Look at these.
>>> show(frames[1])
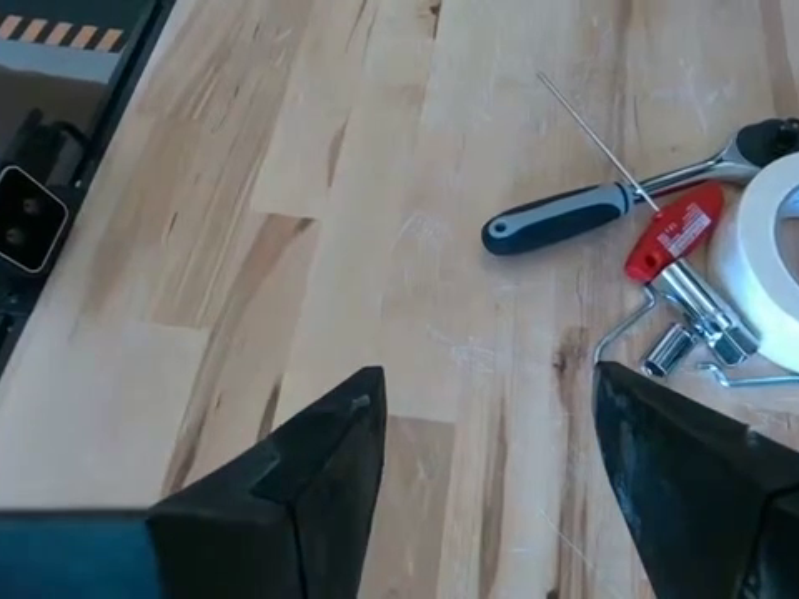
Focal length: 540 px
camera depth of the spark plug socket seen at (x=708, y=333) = 26.2 cm.
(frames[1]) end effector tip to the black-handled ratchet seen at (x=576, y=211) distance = 19.4 cm.
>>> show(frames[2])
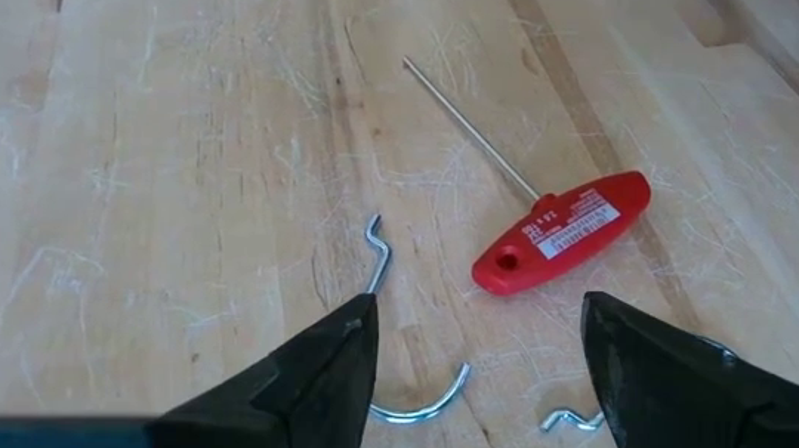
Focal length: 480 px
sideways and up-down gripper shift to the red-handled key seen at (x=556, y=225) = 3.1 cm right, 0.1 cm up.
